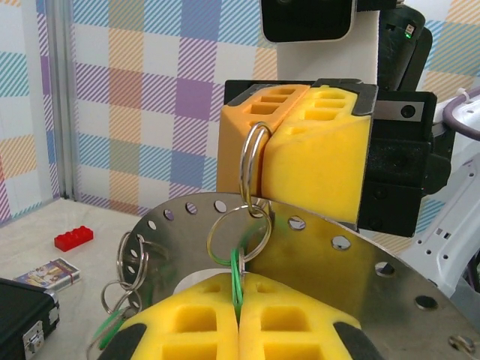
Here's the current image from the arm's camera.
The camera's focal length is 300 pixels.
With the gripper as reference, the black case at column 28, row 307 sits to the left.
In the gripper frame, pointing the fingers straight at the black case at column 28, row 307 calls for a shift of 253 mm to the left and 223 mm down.
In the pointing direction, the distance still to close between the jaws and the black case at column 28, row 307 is 184 mm.
